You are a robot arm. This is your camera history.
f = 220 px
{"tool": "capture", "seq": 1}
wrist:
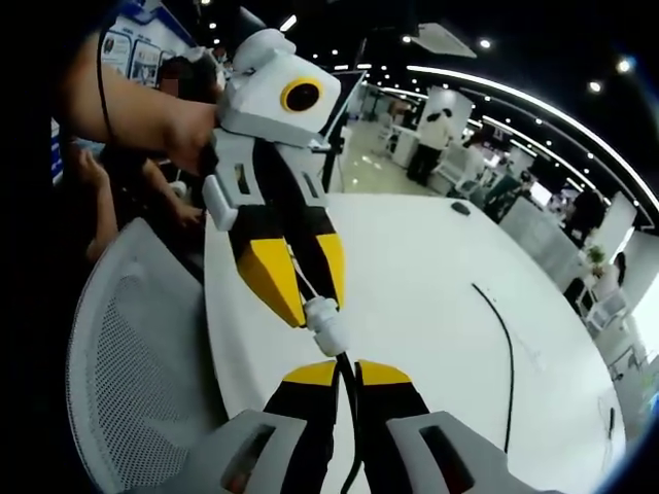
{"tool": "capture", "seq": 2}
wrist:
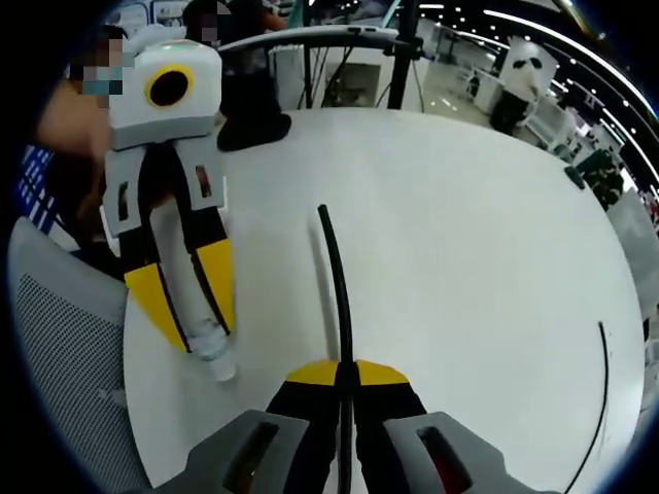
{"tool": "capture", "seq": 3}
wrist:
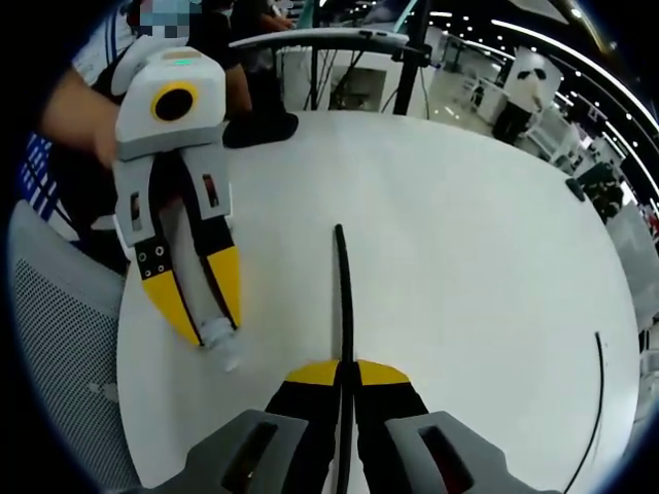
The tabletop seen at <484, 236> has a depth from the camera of 7.5 in.
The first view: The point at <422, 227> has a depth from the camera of 24.9 in.
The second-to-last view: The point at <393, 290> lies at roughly 5.9 in from the camera.
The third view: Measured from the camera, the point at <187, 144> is 4.1 in away.
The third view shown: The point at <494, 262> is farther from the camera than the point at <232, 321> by 2.0 in.
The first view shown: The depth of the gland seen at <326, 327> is 4.2 in.
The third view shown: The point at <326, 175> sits 8.2 in from the camera.
